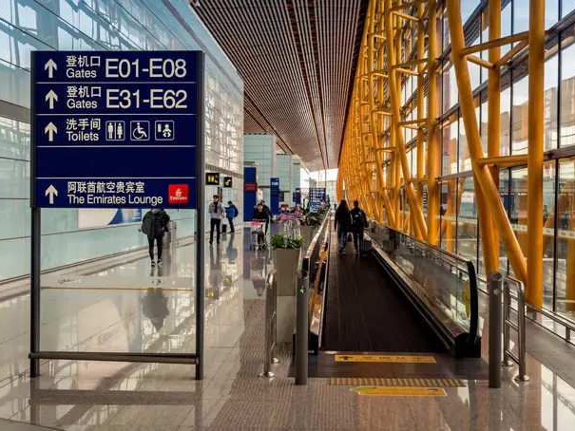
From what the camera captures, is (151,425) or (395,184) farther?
(395,184)

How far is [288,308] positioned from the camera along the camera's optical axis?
7583 mm

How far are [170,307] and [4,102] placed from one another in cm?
526

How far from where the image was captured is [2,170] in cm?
1049

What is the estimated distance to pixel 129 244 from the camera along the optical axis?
17229 mm

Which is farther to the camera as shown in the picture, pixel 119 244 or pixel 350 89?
pixel 350 89

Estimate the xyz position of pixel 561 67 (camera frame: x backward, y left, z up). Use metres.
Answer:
(-8.18, -4.05, 2.19)

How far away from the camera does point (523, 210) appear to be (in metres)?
10.5

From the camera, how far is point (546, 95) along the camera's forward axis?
342 inches

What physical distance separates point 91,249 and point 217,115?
15.8 m

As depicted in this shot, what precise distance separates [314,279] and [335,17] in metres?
18.7

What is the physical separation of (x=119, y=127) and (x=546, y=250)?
756cm

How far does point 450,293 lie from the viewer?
22.0ft

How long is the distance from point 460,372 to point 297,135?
214 feet

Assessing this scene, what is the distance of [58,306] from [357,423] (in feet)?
19.8

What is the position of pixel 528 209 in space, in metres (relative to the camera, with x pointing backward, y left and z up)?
(-8.24, -3.60, 0.09)

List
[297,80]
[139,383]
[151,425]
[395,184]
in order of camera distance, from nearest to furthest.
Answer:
[151,425] < [139,383] < [395,184] < [297,80]

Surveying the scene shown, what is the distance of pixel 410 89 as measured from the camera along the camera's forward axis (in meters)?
23.7

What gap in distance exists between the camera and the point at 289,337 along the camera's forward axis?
638 centimetres

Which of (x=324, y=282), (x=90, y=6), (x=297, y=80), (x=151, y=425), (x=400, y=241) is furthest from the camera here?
(x=297, y=80)

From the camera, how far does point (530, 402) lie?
172 inches

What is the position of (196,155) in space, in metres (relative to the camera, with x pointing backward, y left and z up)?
(-4.97, 0.81, 0.54)
